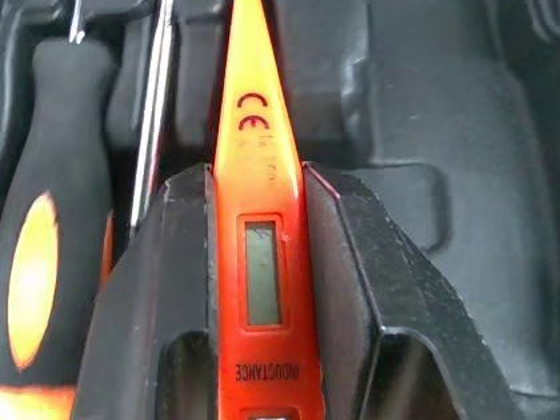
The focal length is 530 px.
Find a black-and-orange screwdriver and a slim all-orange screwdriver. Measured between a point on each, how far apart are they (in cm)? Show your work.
Black-and-orange screwdriver: at (48, 262), depth: about 9.8 cm
Slim all-orange screwdriver: at (256, 234), depth: about 8.6 cm
Offset across the image: about 3.8 cm
Depth offset = 9.8 - 8.6 = 1.2 cm
Total distance = sqrt(offset across the image^2 + depth offset^2) = sqrt(3.8^2 + 1.2^2) = 4.0 cm
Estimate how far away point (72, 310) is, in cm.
9.5
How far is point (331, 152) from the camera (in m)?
0.10
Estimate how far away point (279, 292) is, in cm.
8.2
